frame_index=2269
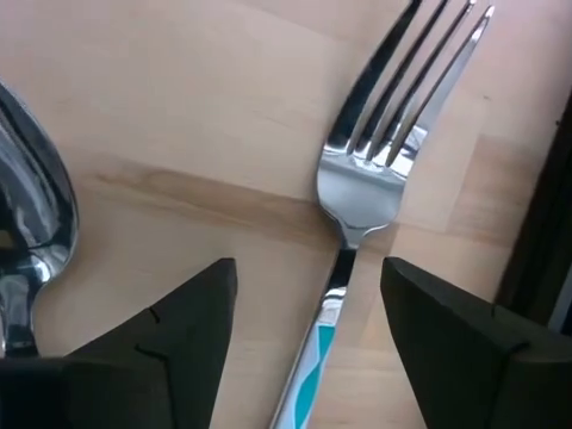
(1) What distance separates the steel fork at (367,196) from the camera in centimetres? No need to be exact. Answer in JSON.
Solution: {"value_cm": 10}
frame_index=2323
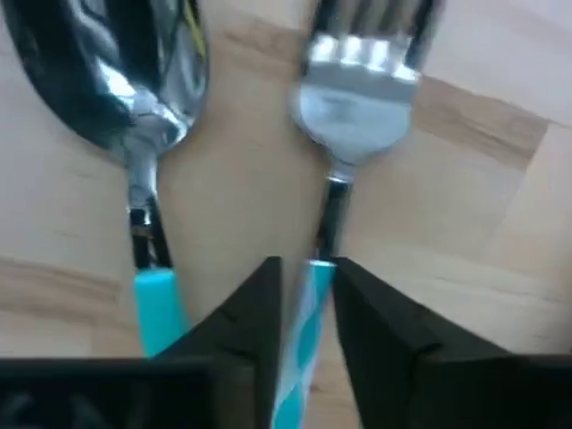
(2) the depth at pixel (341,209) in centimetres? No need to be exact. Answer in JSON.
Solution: {"value_cm": 10}
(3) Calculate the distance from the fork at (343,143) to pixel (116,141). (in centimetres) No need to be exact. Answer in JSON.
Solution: {"value_cm": 5}
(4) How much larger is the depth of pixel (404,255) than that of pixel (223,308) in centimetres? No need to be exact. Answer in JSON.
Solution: {"value_cm": 3}
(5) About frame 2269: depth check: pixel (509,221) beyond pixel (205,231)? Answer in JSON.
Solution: {"value": true}
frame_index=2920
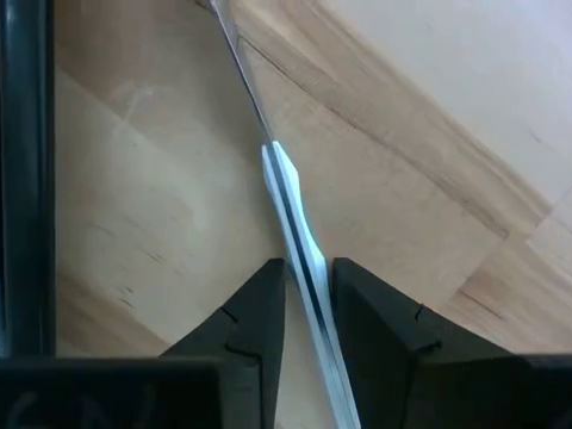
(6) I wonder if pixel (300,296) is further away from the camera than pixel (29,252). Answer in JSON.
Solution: {"value": true}
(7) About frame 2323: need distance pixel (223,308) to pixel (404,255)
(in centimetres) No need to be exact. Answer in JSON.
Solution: {"value_cm": 6}
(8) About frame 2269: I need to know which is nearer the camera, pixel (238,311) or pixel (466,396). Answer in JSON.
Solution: {"value": "pixel (466,396)"}
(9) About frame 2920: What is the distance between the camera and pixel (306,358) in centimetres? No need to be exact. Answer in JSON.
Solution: {"value_cm": 11}
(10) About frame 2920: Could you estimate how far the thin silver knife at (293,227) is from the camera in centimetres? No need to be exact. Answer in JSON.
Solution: {"value_cm": 11}
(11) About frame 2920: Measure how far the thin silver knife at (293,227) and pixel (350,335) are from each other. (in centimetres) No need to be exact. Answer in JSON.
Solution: {"value_cm": 3}
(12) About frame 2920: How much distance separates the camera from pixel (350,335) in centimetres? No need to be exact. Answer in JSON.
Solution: {"value_cm": 9}
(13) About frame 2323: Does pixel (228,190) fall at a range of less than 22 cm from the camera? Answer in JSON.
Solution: {"value": true}
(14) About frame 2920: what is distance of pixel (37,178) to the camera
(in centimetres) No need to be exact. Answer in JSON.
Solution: {"value_cm": 9}
